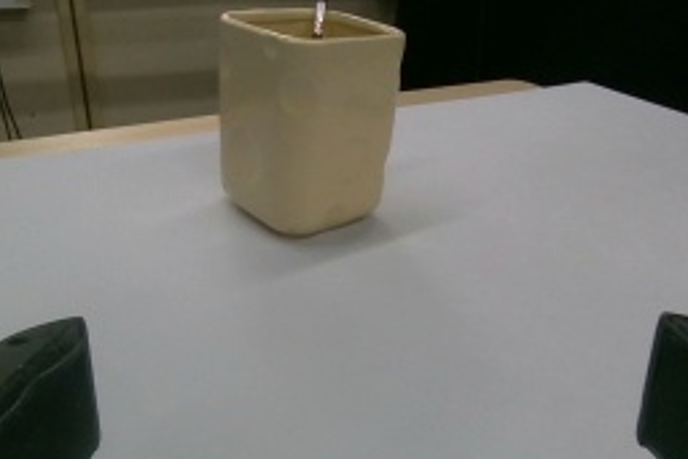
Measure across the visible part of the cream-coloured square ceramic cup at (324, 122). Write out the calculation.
Real span ≈ 9.6 cm
Opposite edges: (221, 122), (393, 122)
Span in the image = 393 − 221 = 172 px
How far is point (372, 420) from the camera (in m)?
0.226
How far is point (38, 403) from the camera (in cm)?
7.4
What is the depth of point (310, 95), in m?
0.285
